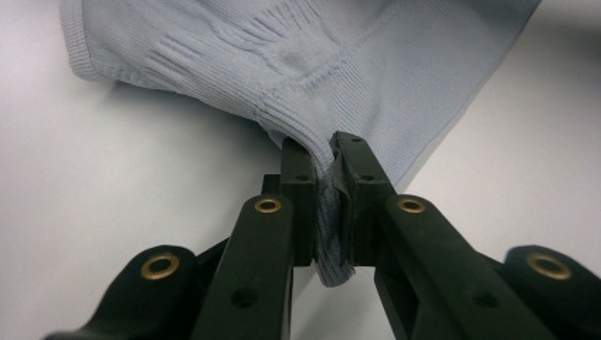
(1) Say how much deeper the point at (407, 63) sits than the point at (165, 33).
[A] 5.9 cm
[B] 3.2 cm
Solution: A
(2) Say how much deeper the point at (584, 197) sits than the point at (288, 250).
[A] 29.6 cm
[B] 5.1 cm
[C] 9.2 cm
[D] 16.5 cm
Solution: C
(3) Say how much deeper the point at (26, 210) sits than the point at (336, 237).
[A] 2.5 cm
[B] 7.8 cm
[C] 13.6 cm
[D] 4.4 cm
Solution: A
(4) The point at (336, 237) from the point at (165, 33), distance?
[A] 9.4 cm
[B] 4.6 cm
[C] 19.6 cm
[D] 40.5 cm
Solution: A
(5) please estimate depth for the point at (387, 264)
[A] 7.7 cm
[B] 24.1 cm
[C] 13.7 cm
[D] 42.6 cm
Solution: A
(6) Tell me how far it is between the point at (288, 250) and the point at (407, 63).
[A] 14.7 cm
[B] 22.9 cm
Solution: A
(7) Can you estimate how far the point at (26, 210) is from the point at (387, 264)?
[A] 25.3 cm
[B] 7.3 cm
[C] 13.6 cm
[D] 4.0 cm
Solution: C
